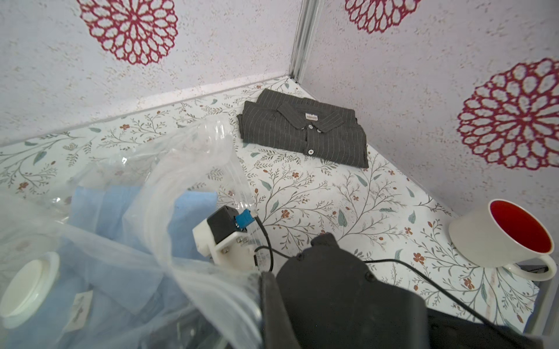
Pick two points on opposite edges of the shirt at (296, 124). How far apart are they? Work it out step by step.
Real span ≈ 30.2 cm
Edges: (243, 112), (366, 140)
Span in the image = √((366 - 243)² + (140 - 112)²) = 126 px
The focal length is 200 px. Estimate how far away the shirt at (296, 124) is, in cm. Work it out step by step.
Distance = focal length · real span / span in the image = 200 · 30.2 / 126 = 47.9 cm
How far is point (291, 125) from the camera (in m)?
0.48
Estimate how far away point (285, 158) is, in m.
0.43
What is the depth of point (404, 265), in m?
0.33
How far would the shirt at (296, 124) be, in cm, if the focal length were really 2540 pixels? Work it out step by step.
Distance = focal length · real span / span in the image = 2540 · 30.2 / 126 = 608.8 cm
